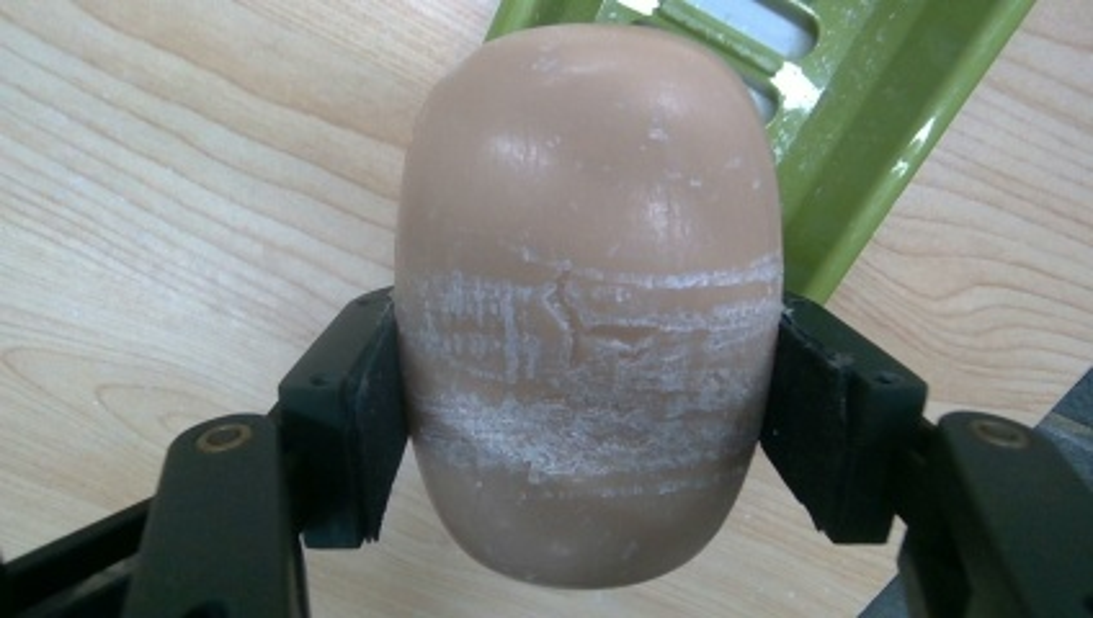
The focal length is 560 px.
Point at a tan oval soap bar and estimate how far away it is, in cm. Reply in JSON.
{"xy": [589, 245], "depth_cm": 6.5}
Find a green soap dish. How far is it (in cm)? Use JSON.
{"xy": [862, 70], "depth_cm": 13.2}
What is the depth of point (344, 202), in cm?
15.7
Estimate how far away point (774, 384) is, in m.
0.087
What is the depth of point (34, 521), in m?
0.201
